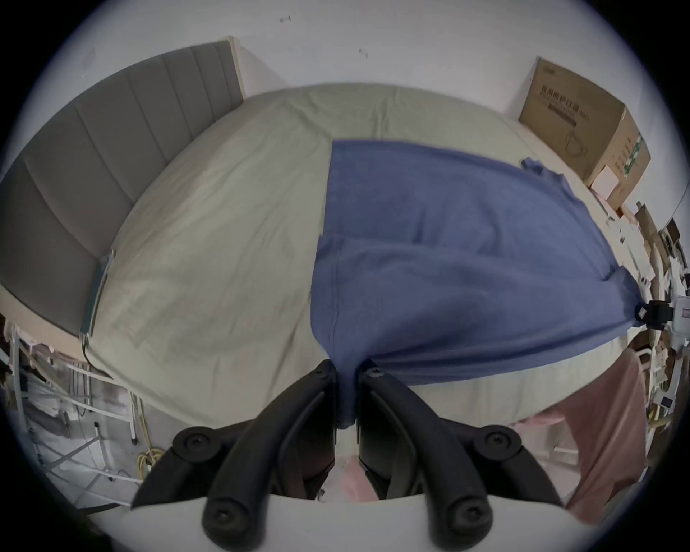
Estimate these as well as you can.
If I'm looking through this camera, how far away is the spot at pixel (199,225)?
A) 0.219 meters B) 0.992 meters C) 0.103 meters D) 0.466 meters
A)
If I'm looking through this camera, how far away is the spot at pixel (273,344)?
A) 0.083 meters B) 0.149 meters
B)
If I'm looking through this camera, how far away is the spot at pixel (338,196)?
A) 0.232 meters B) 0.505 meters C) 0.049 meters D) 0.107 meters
A)
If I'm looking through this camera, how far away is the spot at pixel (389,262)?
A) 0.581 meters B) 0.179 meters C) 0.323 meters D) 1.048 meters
B)
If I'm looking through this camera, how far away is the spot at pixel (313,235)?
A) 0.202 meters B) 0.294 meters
A)
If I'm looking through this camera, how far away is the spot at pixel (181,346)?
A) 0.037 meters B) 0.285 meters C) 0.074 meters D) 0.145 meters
D)
